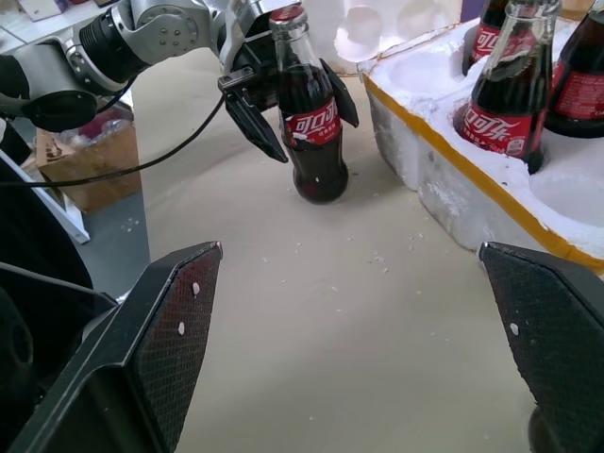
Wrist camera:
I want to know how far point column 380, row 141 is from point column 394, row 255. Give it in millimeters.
Roughly 119 millimeters.
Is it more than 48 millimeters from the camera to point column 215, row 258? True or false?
True
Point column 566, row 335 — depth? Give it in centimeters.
About 6.7 centimeters.
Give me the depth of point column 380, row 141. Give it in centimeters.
Looks like 37.5 centimeters.
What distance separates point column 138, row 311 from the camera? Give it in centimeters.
Somewhere near 6.5 centimeters.
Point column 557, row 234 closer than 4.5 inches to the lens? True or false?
False
